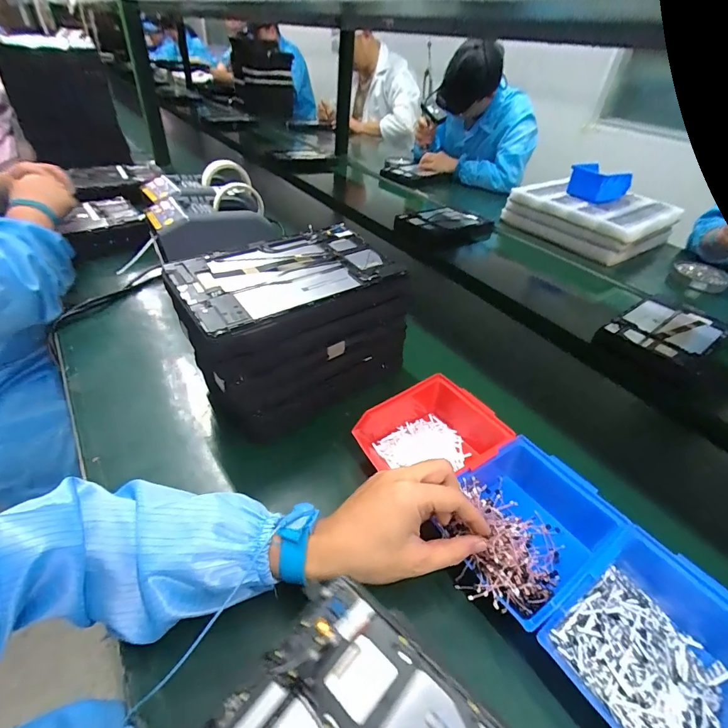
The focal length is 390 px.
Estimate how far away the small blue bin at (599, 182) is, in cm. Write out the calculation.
Edge pixels: (571, 169), (630, 187)
True size ≈ 16.7 cm
Size in the image = √((630 − 571)² + (187 − 169)²) = 62 px
Distance = focal length × true size / size in the image = 390 × 16.7 / 62 = 105.0 cm
